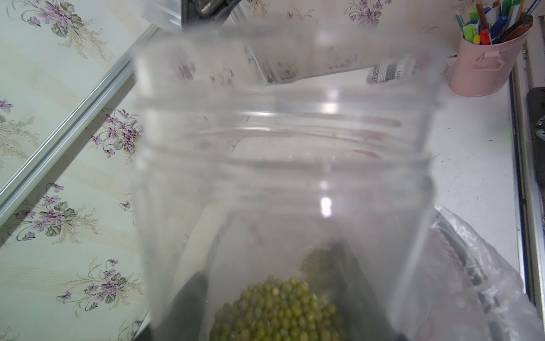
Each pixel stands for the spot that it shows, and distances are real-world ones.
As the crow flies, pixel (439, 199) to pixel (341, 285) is 40 centimeters.
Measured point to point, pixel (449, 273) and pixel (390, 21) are 68 centimeters apart.
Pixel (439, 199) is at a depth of 37 centimeters.
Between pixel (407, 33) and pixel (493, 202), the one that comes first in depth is pixel (493, 202).
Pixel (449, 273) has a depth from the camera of 14 centimeters.
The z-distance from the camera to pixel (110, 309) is 50 centimeters.
